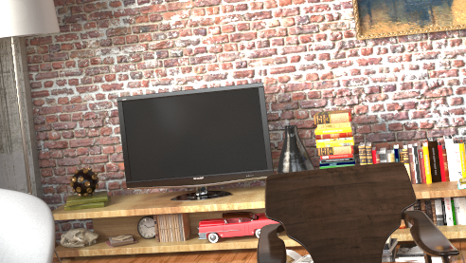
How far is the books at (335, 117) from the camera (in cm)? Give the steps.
Opposite edges: (313, 119), (351, 114)
Actual span ~ 27.5 cm
Apparent span = sqrt((351 - 313)**2 + (119 - 114)**2) = 38 px
Focal length ~ 840 px
Distance from the camera = focal length * actual span / apparent span = 840 * 27.5 / 38 = 607.9 cm
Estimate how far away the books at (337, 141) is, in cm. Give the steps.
Opposite edges: (315, 144), (354, 140)
Actual span ~ 27.4 cm
Apparent span = sqrt((354 - 315)**2 + (144 - 140)**2) = 39 px
Distance from the camera = focal length * actual span / apparent span = 840 * 27.4 / 39 = 590.2 cm
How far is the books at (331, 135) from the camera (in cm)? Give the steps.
Opposite edges: (314, 137), (352, 133)
Actual span ~ 27.1 cm
Apparent span = sqrt((352 - 314)**2 + (137 - 133)**2) = 38 px
Distance from the camera = focal length * actual span / apparent span = 840 * 27.1 / 38 = 599.1 cm
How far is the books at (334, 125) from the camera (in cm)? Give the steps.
Opposite edges: (317, 127), (351, 124)
Actual span ~ 24.9 cm
Apparent span = sqrt((351 - 317)**2 + (127 - 124)**2) = 34 px
Distance from the camera = focal length * actual span / apparent span = 840 * 24.9 / 34 = 615.2 cm
